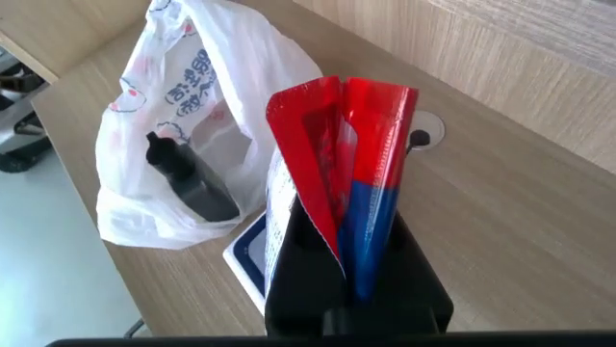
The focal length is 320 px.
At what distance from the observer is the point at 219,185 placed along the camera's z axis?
34.3 centimetres

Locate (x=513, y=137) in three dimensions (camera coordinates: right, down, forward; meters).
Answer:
(0.240, -0.040, 0.367)

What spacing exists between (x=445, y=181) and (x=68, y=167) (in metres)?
0.554

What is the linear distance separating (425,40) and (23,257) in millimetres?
1740

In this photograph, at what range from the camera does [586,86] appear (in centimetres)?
28.2

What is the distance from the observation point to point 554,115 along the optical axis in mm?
328

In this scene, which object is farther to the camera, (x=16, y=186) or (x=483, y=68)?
(x=16, y=186)

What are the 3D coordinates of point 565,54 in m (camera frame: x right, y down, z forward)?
(0.226, -0.103, 0.276)

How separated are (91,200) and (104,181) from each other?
15.4 cm

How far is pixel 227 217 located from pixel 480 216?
27.7cm

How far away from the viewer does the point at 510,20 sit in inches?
11.50

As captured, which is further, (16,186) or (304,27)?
(16,186)

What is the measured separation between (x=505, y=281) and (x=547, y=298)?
0.035m

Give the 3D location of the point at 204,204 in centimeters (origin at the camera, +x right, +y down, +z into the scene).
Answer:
(-10.8, 3.4, 32.8)

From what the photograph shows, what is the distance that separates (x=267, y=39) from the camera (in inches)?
14.55

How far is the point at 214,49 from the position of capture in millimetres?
345

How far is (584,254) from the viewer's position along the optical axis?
30.0cm

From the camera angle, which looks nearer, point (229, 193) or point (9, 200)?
point (229, 193)

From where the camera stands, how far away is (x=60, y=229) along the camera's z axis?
1.368 m

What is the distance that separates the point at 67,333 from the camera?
44.93 inches

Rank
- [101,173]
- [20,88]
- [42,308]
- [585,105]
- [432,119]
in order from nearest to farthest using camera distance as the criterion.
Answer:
1. [585,105]
2. [101,173]
3. [432,119]
4. [42,308]
5. [20,88]

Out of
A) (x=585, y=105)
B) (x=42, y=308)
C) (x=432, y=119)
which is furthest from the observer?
(x=42, y=308)

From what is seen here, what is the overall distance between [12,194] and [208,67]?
168.5cm
